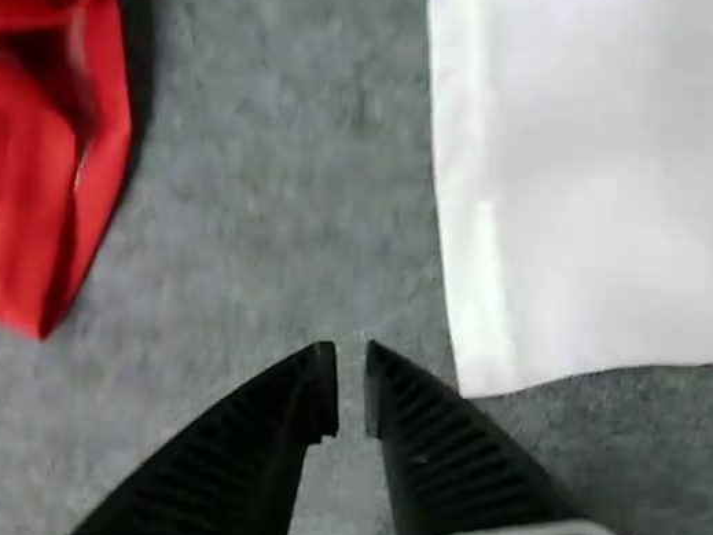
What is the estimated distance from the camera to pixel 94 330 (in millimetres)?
210

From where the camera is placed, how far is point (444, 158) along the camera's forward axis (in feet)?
0.62

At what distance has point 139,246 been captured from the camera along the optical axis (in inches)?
7.90

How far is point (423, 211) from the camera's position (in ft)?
0.64

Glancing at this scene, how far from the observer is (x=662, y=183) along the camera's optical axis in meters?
0.19

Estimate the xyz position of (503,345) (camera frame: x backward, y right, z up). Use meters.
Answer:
(-0.206, 0.048, -0.026)

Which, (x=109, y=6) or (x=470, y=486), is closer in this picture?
(x=470, y=486)

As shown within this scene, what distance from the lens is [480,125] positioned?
0.18 meters

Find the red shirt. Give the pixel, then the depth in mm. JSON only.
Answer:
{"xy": [18, 117], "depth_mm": 169}

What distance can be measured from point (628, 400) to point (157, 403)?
16.1cm

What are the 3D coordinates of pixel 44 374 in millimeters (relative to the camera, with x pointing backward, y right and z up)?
(-215, -106, -36)

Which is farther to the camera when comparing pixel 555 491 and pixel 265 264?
pixel 265 264

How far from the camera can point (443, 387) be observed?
116 mm

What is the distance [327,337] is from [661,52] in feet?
0.43

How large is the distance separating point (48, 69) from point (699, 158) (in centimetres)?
18.9

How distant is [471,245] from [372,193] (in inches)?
1.39

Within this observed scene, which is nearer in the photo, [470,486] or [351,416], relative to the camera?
[470,486]

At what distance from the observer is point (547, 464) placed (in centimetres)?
21.9
